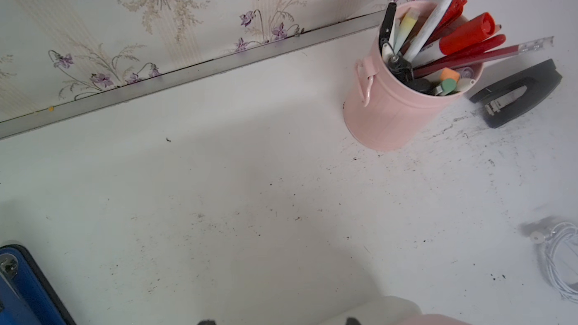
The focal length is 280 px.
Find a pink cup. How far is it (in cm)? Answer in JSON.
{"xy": [388, 111], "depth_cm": 26.6}
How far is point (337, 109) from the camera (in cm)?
35.1
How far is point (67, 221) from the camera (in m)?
0.306
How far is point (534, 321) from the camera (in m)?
0.294
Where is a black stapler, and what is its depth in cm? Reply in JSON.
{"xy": [539, 78], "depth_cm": 33.7}
